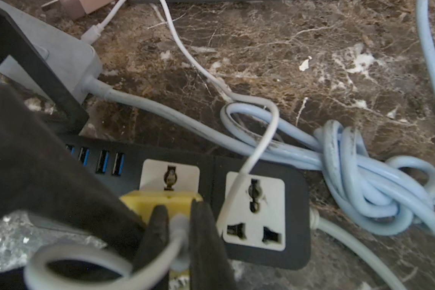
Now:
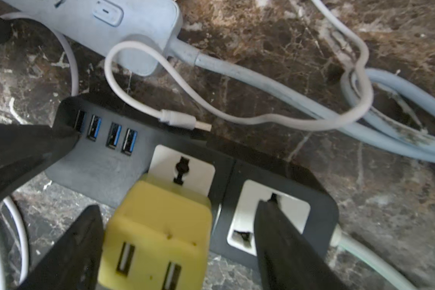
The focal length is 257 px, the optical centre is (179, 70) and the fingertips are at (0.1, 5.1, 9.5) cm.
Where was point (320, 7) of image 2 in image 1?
[207, 60]
